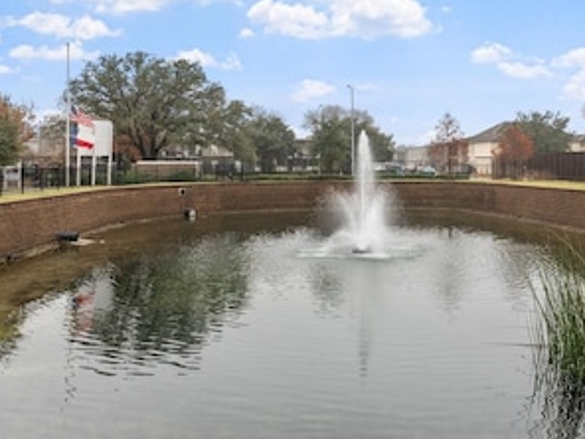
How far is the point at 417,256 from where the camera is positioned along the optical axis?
2335cm

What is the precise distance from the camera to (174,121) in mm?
58637

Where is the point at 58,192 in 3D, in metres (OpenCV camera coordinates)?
(-9.76, -1.18, 30.87)

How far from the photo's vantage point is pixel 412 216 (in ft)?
136

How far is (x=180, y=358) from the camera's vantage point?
11224mm

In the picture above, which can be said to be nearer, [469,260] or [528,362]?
[528,362]

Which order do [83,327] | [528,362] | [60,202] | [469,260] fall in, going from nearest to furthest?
[528,362] → [83,327] → [469,260] → [60,202]

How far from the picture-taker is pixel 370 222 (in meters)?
34.5

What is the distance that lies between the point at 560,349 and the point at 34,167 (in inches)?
1274

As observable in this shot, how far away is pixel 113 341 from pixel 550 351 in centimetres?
709

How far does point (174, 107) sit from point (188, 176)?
10.9m

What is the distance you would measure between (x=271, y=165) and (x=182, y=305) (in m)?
53.5

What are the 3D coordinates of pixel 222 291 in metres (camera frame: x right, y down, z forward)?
(-1.61, 1.64, 17.13)

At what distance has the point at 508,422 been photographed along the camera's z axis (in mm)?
8114

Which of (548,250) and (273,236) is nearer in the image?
(548,250)

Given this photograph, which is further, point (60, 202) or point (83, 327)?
point (60, 202)

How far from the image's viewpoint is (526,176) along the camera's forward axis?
51.4m

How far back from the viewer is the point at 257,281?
60.8 feet

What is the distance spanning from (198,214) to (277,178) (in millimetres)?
12411

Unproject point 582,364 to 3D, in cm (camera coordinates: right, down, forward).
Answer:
(341, 170, 847)

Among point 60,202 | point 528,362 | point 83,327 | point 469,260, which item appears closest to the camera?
point 528,362

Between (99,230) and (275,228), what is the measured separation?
7969 mm

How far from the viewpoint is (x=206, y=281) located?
60.7ft
